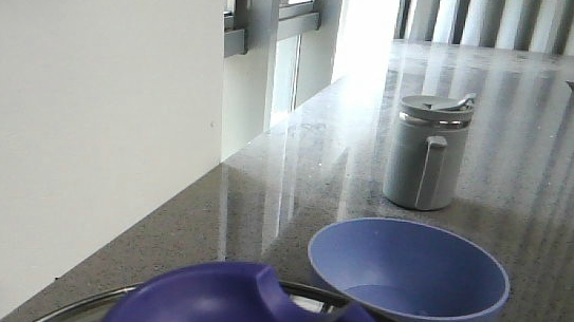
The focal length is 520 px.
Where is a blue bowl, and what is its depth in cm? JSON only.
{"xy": [415, 272], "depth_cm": 45.9}
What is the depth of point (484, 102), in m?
1.166
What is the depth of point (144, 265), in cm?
49.2
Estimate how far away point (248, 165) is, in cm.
74.7
